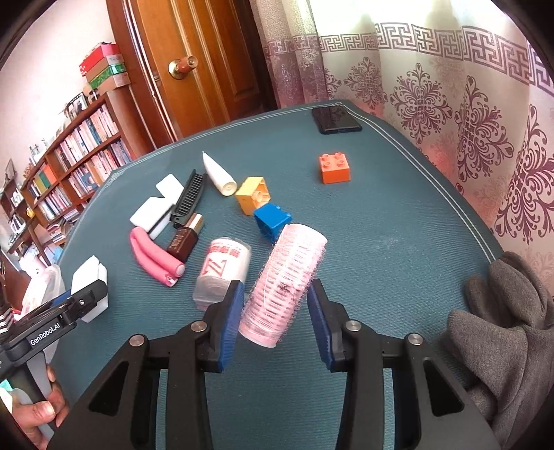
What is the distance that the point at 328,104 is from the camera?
45.3cm

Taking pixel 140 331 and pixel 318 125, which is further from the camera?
pixel 318 125

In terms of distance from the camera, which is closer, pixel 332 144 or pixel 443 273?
pixel 443 273

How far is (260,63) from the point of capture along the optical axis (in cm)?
73.4

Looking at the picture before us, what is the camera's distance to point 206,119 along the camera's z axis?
599mm

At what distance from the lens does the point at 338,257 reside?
16.7 centimetres

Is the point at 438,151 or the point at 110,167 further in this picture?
the point at 110,167

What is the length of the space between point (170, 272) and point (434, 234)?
245 mm

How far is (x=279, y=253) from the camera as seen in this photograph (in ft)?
0.35

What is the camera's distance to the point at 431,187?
0.637 feet

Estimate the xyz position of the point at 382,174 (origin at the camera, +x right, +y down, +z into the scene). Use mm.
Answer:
(130, -69, 227)

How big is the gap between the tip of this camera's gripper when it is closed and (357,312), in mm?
61

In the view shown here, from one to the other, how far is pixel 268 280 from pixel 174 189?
8.80 inches

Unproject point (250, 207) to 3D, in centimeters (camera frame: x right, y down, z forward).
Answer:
(-2.4, -2.5, 21.7)

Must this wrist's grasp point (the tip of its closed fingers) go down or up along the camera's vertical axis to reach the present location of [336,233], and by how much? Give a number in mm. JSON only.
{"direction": "up", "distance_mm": 35}

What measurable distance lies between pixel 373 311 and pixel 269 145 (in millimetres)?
300

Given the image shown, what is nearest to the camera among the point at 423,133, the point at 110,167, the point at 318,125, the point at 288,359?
the point at 288,359

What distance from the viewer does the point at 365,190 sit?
0.700 feet

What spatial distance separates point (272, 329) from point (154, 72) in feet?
2.14

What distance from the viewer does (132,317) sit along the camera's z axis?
167 mm

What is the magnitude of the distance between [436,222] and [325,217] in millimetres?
114

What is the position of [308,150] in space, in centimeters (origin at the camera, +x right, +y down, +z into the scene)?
(5.1, -12.2, 30.0)

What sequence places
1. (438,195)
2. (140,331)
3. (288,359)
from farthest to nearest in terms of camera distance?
(438,195) → (140,331) → (288,359)

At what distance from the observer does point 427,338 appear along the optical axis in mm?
103

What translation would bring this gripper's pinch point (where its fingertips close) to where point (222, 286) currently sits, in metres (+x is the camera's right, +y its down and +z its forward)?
(-0.037, 0.001, 0.012)

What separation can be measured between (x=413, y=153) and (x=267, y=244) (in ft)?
0.81

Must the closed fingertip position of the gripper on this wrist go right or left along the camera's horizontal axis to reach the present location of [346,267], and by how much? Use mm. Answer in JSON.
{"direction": "right", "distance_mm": 55}
